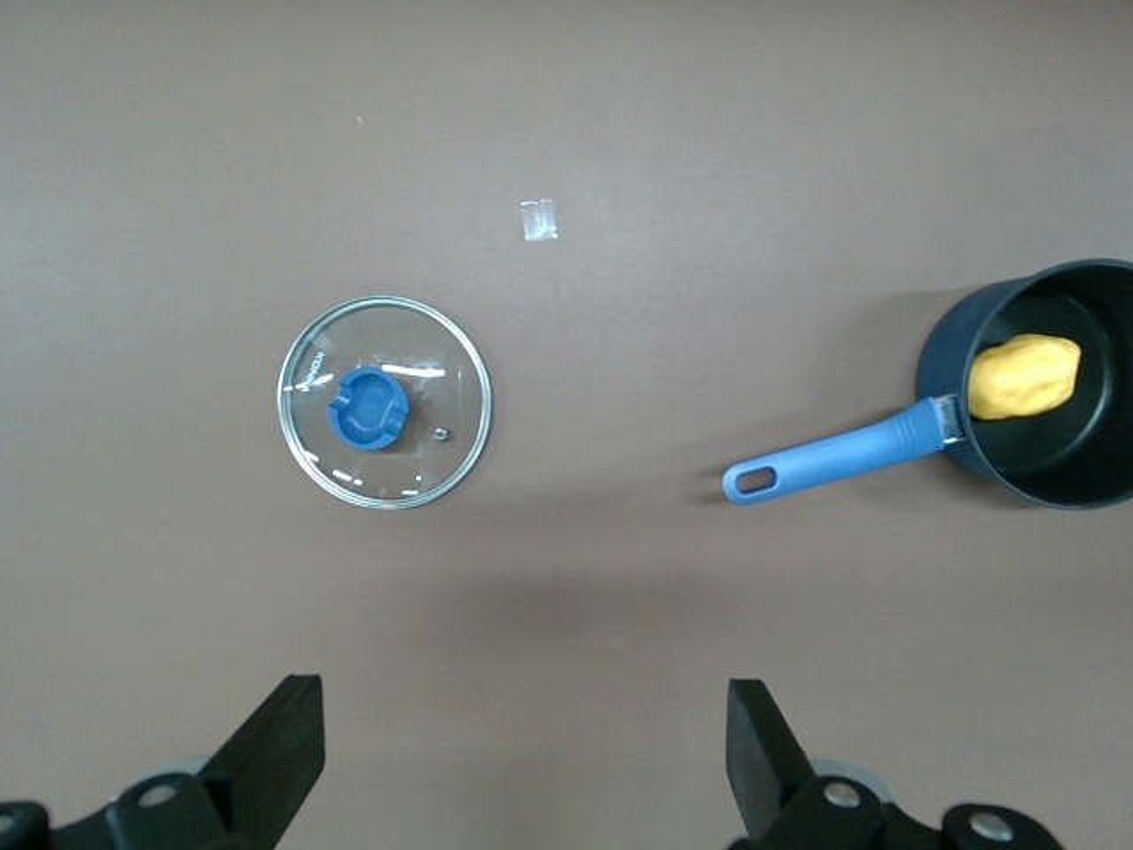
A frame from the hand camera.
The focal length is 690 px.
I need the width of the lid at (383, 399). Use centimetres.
17.4 centimetres
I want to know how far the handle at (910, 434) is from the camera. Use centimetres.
47.1 centimetres
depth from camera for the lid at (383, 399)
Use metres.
0.513 metres
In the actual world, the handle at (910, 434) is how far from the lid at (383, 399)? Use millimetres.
378 millimetres
